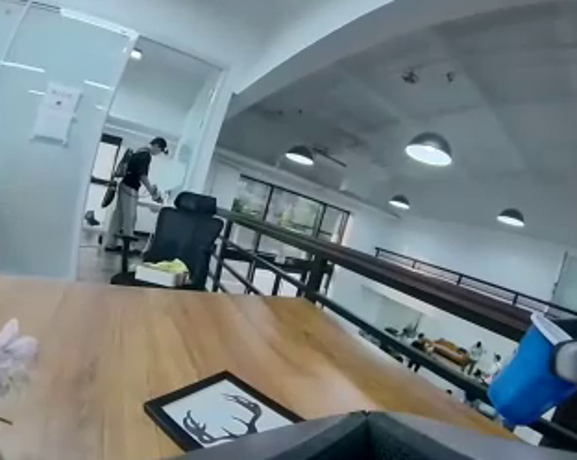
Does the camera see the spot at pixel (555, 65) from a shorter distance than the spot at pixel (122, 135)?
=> yes
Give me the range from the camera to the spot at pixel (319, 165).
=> 6.16m from the camera.
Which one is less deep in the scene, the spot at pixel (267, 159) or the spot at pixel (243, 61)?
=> Should be the spot at pixel (243, 61).
